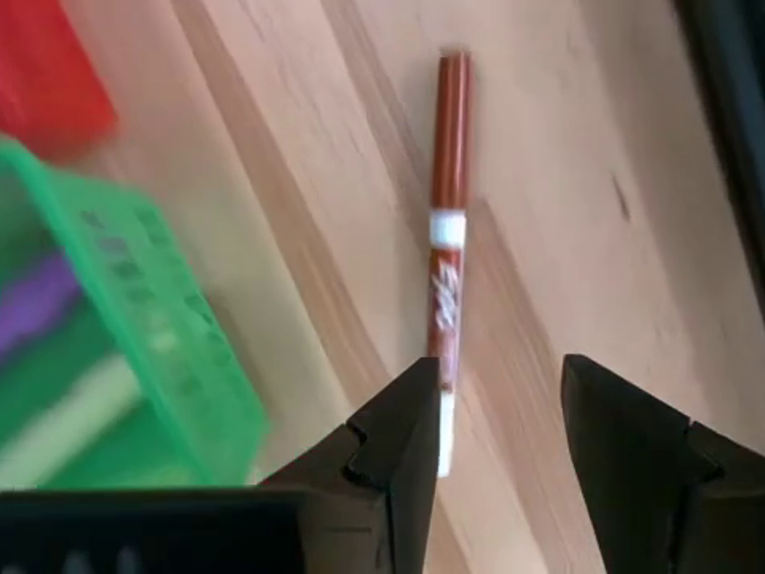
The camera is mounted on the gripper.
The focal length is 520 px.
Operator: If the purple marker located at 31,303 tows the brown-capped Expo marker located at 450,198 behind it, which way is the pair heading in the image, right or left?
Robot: left
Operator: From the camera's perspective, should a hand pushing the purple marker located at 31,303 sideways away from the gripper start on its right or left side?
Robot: right
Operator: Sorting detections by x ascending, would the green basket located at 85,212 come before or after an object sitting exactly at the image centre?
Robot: before
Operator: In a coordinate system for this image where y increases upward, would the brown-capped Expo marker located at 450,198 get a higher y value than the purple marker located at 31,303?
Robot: yes
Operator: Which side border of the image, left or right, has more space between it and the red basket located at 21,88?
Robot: right
